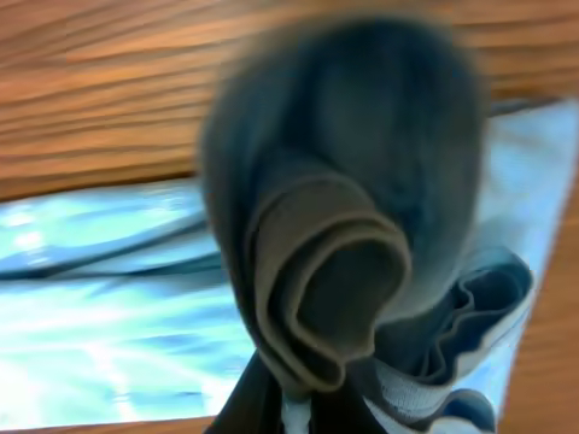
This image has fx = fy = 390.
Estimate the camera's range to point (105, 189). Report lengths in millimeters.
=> about 172 millimetres
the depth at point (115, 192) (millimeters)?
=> about 172 millimetres
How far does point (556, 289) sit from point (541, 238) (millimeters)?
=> about 45 millimetres
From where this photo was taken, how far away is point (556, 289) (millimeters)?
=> about 187 millimetres
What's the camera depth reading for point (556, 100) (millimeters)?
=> about 145 millimetres
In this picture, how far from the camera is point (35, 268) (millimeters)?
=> about 195 millimetres
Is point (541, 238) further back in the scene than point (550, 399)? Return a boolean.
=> false
